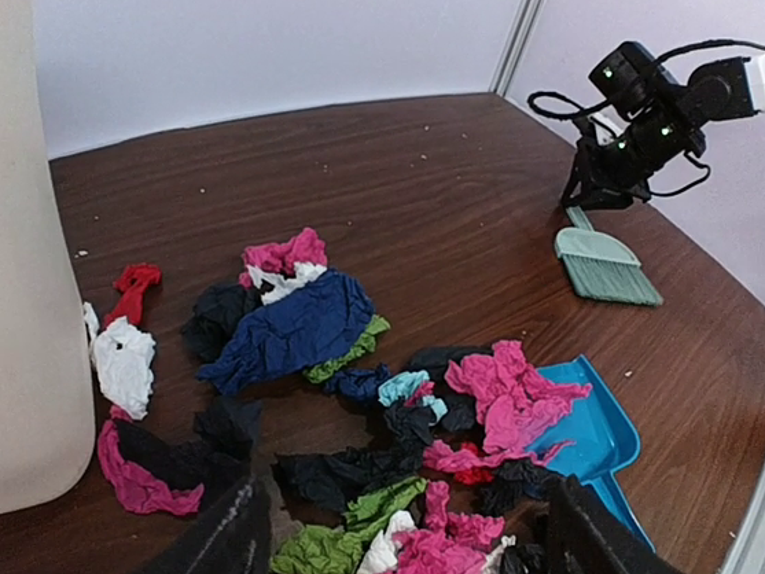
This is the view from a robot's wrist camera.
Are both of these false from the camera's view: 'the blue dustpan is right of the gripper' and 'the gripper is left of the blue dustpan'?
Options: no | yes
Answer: no
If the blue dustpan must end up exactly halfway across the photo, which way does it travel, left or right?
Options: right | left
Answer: left
